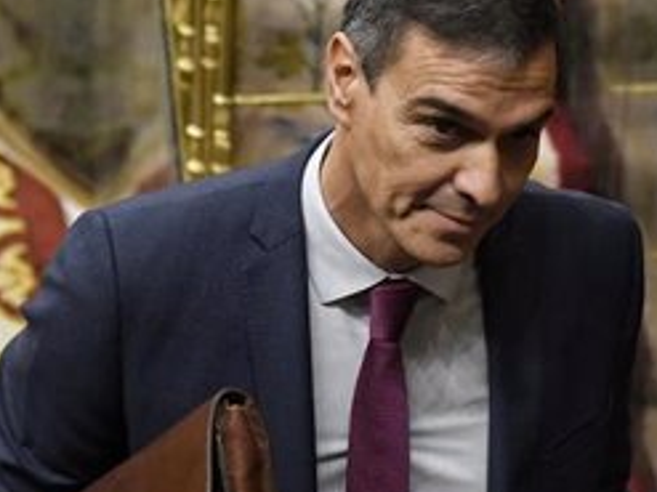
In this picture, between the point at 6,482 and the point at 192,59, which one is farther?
the point at 192,59

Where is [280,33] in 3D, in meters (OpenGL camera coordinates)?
(-0.09, 0.38, -6.60)

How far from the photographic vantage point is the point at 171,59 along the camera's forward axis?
699 cm

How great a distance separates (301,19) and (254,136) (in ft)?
0.76

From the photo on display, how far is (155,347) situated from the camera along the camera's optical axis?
11.6 feet

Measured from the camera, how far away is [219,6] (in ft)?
21.1

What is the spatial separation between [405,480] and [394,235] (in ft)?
0.82

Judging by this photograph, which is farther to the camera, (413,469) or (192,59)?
(192,59)

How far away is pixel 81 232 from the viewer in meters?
3.53

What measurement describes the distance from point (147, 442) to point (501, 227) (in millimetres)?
406

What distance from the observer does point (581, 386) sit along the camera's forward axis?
359 centimetres

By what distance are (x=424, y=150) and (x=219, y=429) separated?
0.32 m

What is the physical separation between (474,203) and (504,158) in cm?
5

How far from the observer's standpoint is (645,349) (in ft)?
20.6

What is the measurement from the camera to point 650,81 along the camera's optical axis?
20.4 feet

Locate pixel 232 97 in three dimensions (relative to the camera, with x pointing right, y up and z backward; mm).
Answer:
(-168, 261, -6440)

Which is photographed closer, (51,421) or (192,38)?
(51,421)

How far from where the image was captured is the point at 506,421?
3544 mm

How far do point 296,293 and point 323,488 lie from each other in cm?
19

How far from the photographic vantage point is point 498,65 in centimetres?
332

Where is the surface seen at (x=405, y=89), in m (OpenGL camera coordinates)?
(0.07, 0.14, -3.35)
